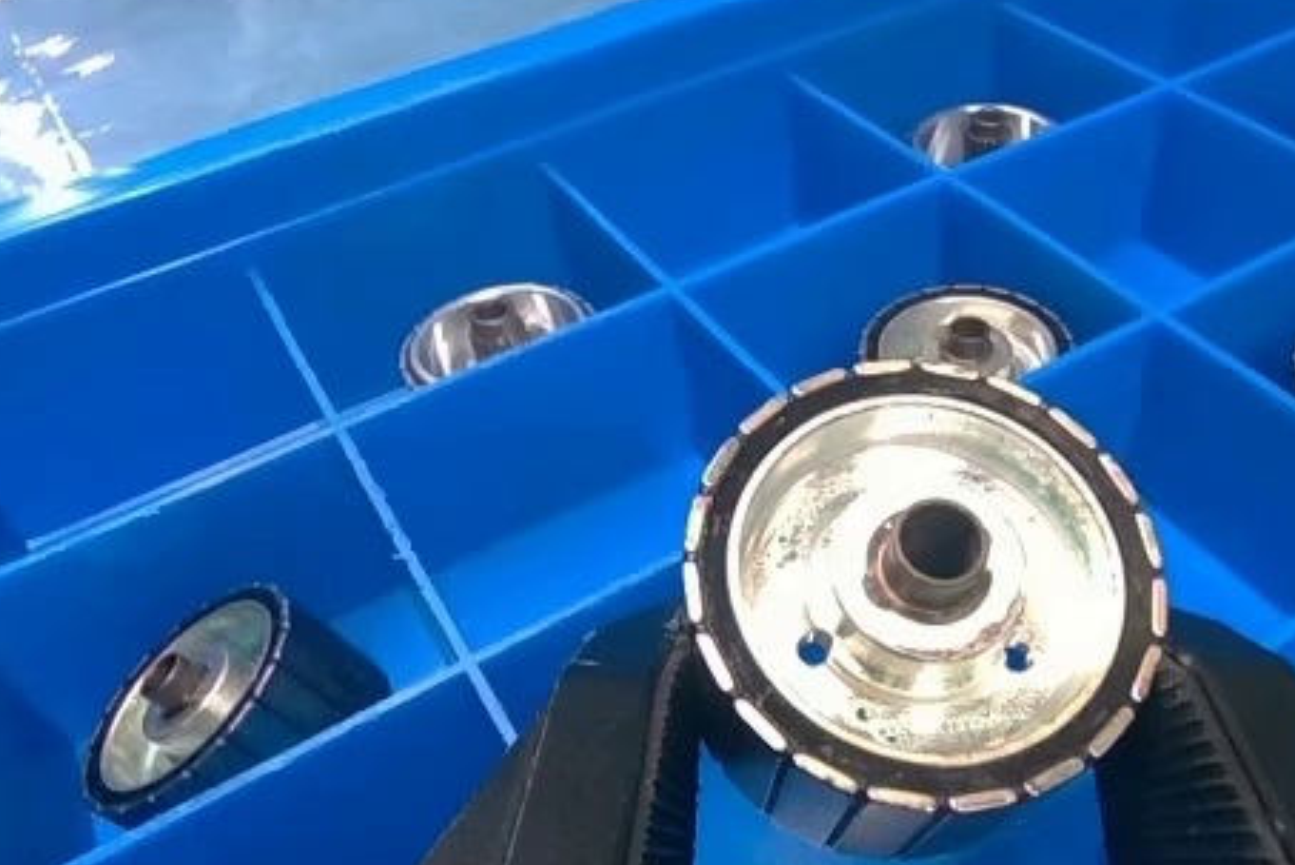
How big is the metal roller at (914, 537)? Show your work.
Real size ≈ 3.8 cm
Endpoints: (882, 364), (969, 830)
Apparent size = √((969 − 882)² + (830 − 364)²) = 474 px
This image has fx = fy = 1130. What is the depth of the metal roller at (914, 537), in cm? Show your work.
Distance = focal length × real size / apparent size = 1130 × 3.8 / 474 = 9.1 cm
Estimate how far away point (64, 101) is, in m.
0.33
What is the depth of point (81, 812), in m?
0.14
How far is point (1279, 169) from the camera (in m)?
0.20
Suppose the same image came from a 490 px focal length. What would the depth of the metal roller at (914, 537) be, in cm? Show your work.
Distance = focal length × real size / apparent size = 490 × 3.8 / 474 = 3.9 cm
